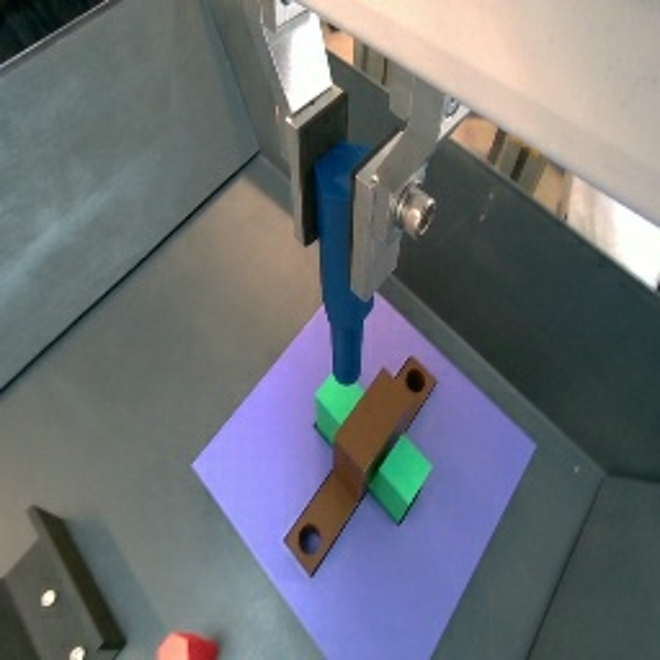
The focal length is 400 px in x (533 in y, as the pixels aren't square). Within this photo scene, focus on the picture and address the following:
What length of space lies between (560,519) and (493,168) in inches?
10.72

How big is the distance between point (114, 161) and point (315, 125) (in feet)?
1.526

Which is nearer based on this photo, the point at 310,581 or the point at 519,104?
the point at 519,104

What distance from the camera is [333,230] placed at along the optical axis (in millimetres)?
140

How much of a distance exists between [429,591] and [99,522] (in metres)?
0.324

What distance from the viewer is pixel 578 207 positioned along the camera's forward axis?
0.372m

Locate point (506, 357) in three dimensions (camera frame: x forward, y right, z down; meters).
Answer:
(0.450, 0.206, 0.023)

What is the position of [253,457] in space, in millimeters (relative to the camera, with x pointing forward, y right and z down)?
(375, -64, 90)

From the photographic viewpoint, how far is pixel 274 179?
58.3 centimetres

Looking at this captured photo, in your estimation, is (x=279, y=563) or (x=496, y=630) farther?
(x=496, y=630)

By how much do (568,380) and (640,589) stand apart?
0.146 m

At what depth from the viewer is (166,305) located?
1.645 ft

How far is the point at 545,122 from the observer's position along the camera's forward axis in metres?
0.062

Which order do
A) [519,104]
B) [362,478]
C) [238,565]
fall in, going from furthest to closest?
[238,565] > [362,478] > [519,104]

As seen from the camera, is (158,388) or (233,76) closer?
(158,388)

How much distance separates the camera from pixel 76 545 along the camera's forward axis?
39.5cm

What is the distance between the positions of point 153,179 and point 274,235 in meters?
0.168

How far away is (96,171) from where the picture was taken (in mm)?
494

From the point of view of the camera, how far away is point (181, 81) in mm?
540

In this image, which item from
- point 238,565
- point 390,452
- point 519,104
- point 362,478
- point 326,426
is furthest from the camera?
point 238,565

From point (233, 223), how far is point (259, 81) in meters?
0.147

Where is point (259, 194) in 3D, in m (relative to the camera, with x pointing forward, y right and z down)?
(0.571, -0.090, -0.144)

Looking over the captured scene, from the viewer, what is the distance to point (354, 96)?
0.451 m
